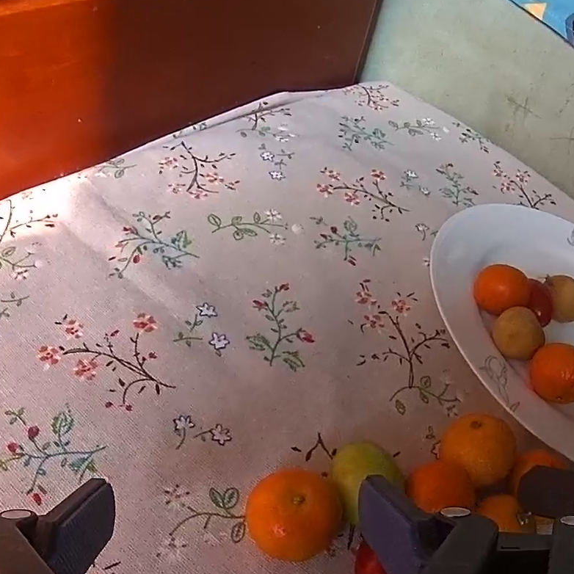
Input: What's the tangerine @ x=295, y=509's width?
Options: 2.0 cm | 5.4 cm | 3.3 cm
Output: 3.3 cm
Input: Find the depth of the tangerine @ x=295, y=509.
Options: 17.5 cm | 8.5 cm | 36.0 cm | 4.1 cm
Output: 17.5 cm
